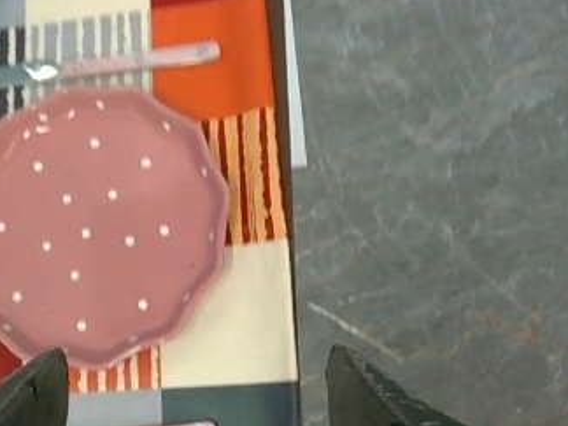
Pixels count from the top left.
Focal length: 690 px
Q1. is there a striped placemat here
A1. Yes.

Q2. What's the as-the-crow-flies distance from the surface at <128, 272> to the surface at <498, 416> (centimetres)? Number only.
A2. 25.3

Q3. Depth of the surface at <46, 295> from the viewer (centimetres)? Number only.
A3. 45.2

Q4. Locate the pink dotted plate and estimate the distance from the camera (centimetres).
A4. <90, 227>, 46.3 cm

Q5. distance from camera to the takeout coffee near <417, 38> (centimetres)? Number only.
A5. Not in view.

